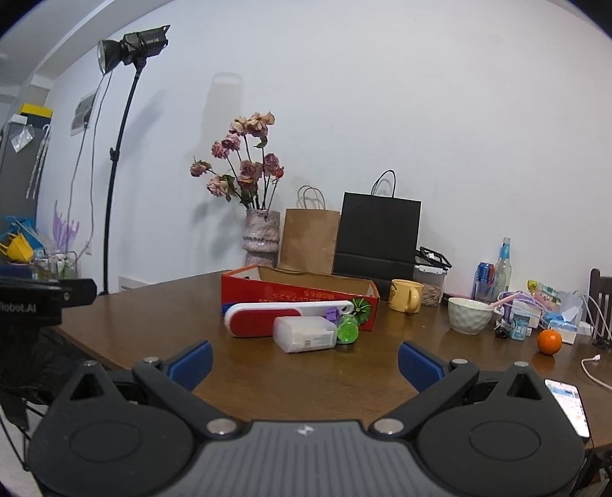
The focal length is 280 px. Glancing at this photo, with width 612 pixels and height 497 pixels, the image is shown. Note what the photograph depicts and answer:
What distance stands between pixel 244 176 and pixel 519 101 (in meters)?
1.13

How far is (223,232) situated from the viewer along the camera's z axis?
1.15m

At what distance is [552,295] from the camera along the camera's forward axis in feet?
2.41

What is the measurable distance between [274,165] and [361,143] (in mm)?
343

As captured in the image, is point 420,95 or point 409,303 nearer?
point 409,303

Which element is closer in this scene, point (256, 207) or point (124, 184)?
point (256, 207)

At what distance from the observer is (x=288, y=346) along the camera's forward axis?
16.18 inches

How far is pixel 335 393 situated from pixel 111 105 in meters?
2.10

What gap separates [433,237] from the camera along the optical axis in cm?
92.5

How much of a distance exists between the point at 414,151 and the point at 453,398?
102.2cm

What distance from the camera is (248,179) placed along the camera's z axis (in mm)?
867

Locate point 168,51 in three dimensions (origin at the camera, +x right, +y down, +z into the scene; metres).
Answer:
(-0.827, -1.336, 1.142)

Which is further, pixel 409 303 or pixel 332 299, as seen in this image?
pixel 409 303

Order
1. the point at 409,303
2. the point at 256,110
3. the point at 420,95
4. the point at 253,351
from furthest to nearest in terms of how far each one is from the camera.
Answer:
the point at 256,110 > the point at 420,95 > the point at 409,303 > the point at 253,351

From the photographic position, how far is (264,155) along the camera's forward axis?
41.27 inches

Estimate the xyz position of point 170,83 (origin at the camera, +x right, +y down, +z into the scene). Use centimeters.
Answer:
(-74.3, -104.6, 115.4)

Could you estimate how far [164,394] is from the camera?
65 mm

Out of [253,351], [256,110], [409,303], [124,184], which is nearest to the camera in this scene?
[253,351]

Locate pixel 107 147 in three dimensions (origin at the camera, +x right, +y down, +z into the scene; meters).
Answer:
(-1.260, -0.810, 1.332)

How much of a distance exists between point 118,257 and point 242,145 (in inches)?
38.17

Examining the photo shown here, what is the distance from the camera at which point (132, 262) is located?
1.33 metres

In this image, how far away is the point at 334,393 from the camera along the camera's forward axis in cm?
31.7

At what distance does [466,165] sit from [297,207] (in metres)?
0.65
